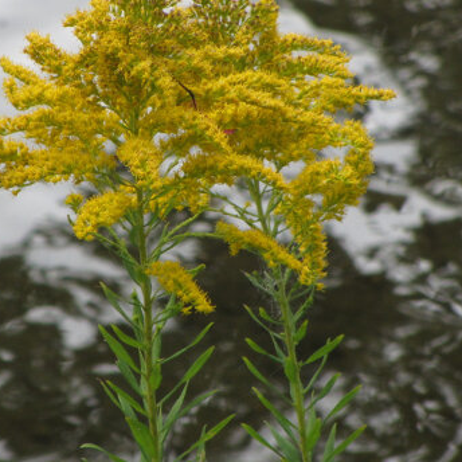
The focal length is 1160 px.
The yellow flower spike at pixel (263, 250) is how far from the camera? 53.0 centimetres
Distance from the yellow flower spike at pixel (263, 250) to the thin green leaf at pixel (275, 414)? 8.1 centimetres
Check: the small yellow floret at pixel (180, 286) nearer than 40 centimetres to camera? no
